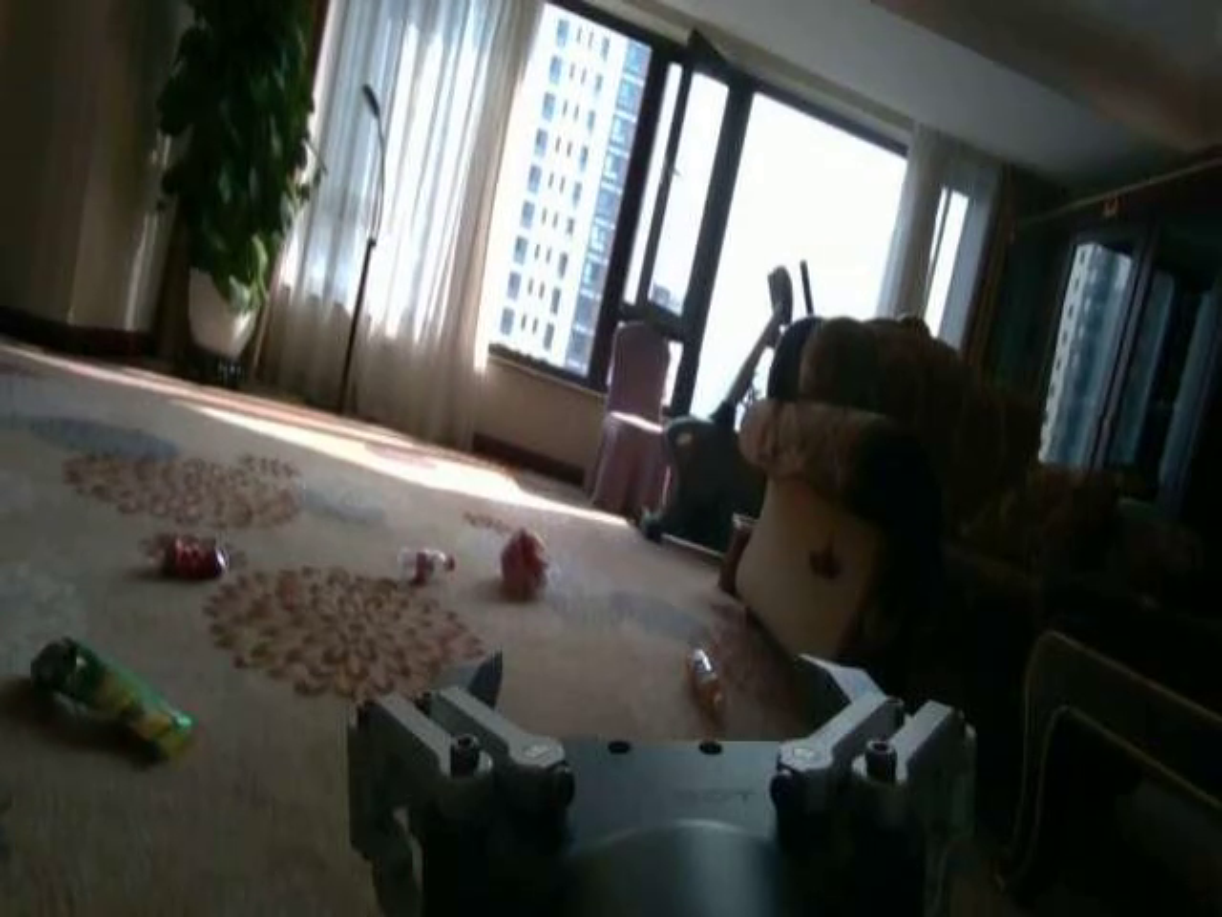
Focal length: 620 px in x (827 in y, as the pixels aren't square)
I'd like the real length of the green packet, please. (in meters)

0.25

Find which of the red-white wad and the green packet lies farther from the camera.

red-white wad

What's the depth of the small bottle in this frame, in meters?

1.69

